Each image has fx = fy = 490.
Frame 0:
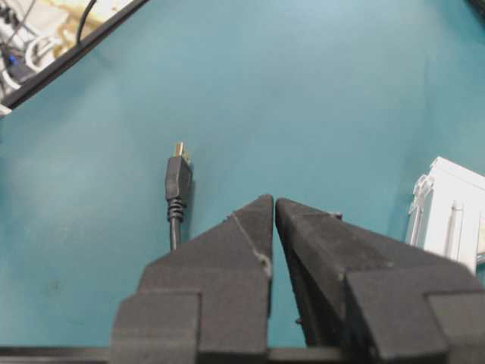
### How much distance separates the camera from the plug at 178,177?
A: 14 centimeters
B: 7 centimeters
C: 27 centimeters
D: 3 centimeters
C

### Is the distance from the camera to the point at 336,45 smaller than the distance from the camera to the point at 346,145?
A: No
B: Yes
A

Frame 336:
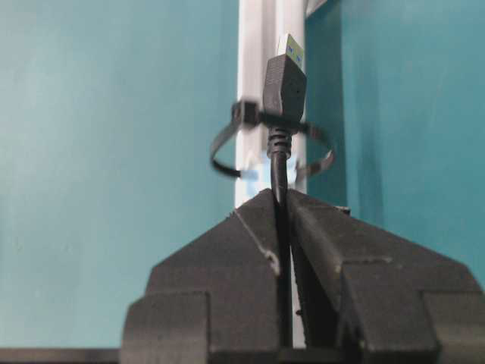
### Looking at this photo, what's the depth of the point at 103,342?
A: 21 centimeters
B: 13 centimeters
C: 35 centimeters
A

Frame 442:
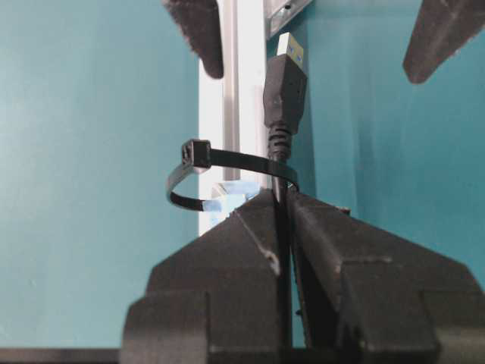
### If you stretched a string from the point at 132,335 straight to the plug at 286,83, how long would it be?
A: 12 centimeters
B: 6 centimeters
A

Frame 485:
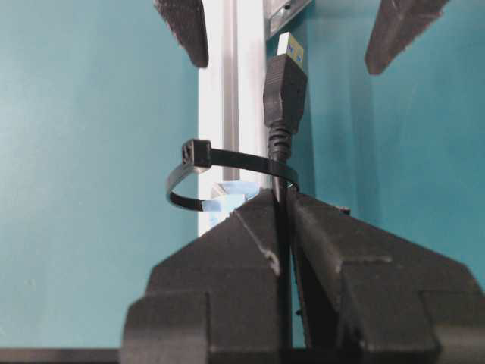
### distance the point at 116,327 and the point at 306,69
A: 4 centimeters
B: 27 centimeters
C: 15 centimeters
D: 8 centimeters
C

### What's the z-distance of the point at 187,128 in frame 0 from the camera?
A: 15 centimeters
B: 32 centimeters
B

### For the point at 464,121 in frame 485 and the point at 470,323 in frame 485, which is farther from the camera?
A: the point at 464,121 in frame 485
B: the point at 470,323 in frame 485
A

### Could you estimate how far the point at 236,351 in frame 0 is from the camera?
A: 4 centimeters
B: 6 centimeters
B

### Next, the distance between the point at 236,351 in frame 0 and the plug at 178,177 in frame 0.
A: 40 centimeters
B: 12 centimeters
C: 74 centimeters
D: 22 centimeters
D

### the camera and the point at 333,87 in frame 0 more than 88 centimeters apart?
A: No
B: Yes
A

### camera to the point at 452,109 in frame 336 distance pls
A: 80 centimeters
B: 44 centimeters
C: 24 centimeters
C

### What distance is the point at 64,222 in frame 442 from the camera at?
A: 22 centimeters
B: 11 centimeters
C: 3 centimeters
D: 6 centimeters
A

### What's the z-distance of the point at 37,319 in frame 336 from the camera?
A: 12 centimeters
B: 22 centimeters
B

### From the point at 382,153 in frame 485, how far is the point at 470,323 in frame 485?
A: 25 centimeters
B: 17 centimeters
B

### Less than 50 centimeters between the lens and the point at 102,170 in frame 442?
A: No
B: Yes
B

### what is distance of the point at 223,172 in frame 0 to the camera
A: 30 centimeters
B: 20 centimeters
A

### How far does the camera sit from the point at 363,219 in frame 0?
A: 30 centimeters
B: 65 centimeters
A

